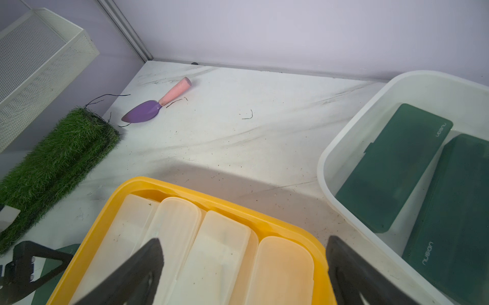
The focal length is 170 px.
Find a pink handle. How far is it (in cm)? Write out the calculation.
Location: (184, 84)
Edge pixels: (160, 104), (189, 80)
Span in pixels = √((189 - 160)² + (104 - 80)²) = 38 px
Physical span ≈ 10.6 cm
Distance = focal length · physical span / span in pixels = 170 · 10.6 / 38 = 47.4 cm
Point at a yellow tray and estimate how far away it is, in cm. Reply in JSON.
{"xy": [151, 188], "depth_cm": 29.4}
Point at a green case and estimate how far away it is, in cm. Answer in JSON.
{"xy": [374, 193], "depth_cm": 23.8}
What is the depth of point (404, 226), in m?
0.235
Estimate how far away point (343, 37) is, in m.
0.339
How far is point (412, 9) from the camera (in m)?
0.270
